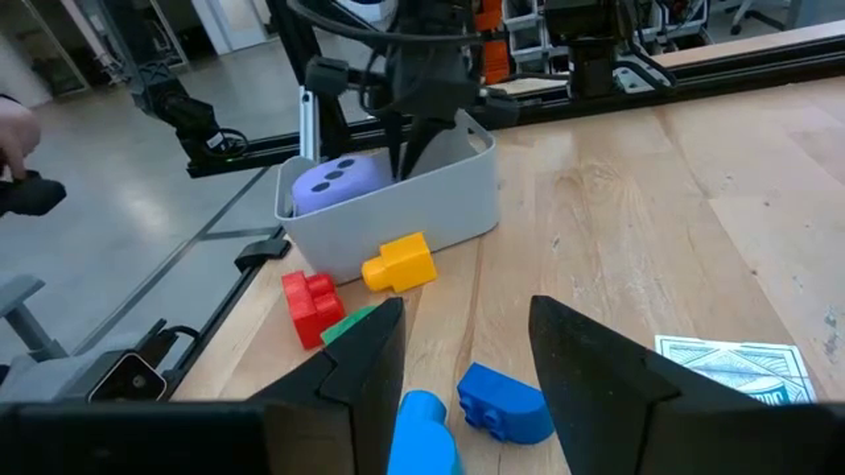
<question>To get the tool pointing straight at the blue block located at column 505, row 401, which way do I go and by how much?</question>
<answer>I'd say 31 millimeters right and 101 millimeters down.</answer>
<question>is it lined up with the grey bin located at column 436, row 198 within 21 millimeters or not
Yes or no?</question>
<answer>No.</answer>
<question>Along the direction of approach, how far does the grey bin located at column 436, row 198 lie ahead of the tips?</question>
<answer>Still 242 millimeters.</answer>
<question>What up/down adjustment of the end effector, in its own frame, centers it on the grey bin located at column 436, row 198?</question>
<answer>It's 36 millimeters down.</answer>
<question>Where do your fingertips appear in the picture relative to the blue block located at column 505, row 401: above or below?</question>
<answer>The fingertips appear above the blue block located at column 505, row 401 in the picture.</answer>
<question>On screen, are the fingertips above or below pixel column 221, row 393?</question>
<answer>In the photo, the fingertips are above pixel column 221, row 393.</answer>
